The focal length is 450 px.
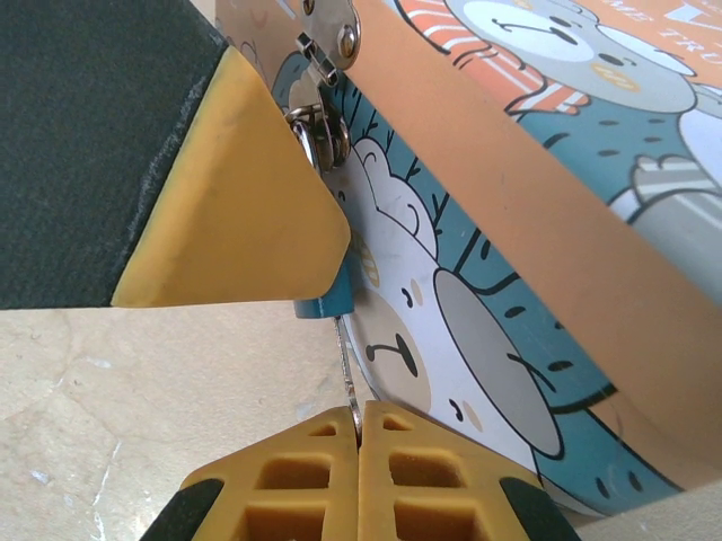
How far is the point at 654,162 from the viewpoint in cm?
4.4

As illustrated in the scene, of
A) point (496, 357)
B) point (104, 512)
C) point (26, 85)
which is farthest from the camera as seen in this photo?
point (104, 512)

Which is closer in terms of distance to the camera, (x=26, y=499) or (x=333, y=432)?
(x=333, y=432)

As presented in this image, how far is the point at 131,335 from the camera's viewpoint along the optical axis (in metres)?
0.197

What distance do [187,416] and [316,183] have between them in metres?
0.139

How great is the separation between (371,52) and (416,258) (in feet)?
0.112

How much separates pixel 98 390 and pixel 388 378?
0.493 ft

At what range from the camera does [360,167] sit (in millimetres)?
84

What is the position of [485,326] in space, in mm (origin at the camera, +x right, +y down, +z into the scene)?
(19, 9, 68)

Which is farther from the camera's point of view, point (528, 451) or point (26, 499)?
point (26, 499)

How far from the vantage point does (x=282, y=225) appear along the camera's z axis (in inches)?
2.68

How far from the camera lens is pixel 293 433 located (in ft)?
0.260

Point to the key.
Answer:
(348, 378)

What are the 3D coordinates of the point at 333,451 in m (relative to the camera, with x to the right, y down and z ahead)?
(-0.004, 0.030, 0.073)

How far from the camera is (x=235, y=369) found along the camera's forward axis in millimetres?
179

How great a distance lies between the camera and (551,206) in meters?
0.048

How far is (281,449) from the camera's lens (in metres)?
0.073
